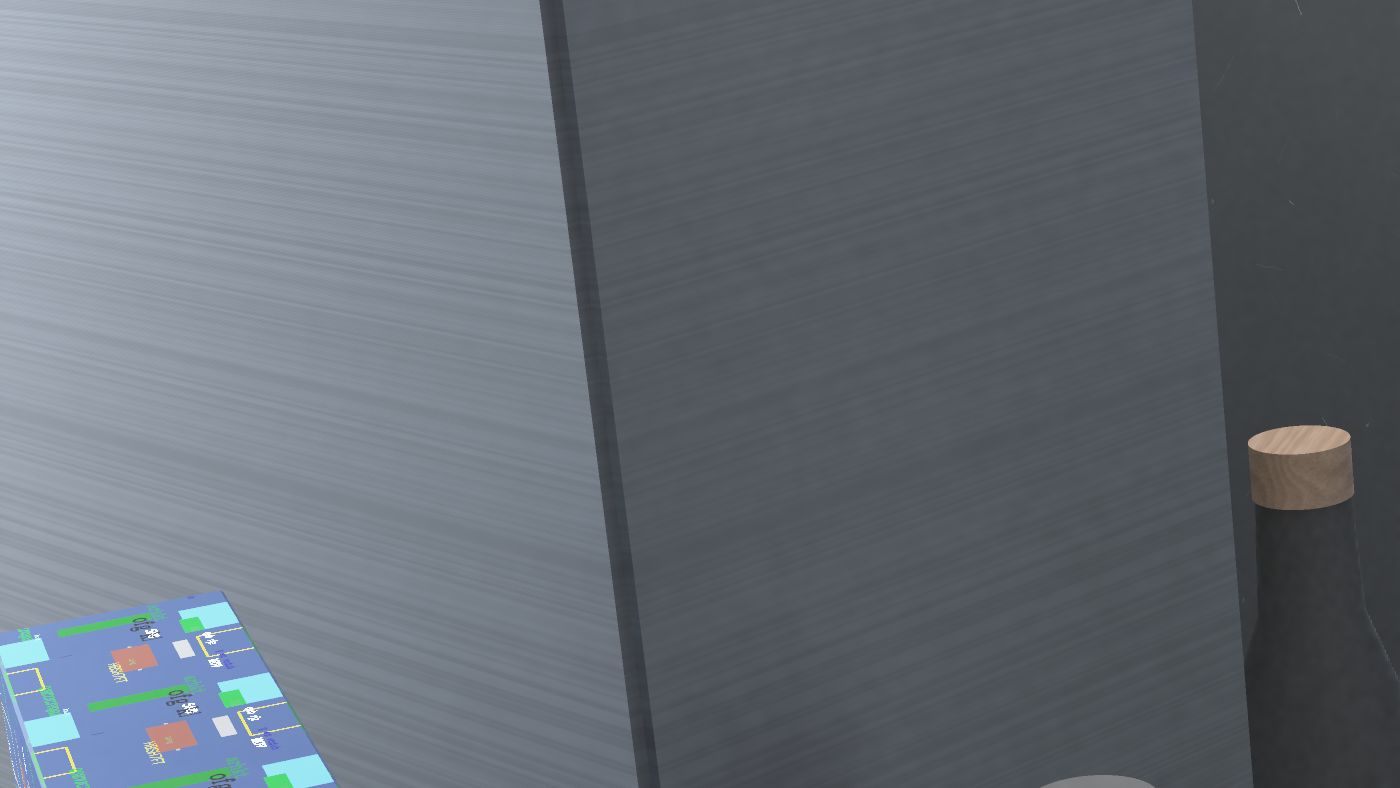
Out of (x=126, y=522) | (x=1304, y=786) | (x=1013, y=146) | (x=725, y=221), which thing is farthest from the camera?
(x=1304, y=786)

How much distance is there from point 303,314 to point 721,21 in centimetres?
13.9

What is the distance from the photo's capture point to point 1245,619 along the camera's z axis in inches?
59.10

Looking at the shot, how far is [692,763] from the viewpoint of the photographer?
76.8 cm

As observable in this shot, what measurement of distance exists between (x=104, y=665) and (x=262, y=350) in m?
0.129

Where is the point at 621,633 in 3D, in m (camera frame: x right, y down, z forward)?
(-0.017, 0.052, 0.754)

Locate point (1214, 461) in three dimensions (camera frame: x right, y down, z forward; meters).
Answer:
(0.128, 0.017, 0.865)

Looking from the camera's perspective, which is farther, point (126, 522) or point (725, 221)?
point (126, 522)

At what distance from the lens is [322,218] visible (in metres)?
0.806

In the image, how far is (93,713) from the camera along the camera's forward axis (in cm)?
70.5

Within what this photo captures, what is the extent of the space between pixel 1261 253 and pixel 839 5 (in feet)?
2.312

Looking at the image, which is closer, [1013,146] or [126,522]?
[1013,146]

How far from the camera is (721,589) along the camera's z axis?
76.7cm

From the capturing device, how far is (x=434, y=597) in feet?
2.654

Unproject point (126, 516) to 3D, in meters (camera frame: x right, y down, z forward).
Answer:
(-0.152, 0.032, 0.918)

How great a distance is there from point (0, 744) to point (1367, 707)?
402 mm

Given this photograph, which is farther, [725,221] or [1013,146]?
[1013,146]

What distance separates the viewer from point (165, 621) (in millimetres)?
760

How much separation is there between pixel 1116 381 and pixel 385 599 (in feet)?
0.602

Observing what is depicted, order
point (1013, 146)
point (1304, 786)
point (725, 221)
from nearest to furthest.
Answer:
point (725, 221), point (1013, 146), point (1304, 786)

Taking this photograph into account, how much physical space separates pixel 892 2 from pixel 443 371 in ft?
0.428

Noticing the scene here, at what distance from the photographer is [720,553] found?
76.5 cm

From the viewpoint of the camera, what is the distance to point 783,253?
0.766m
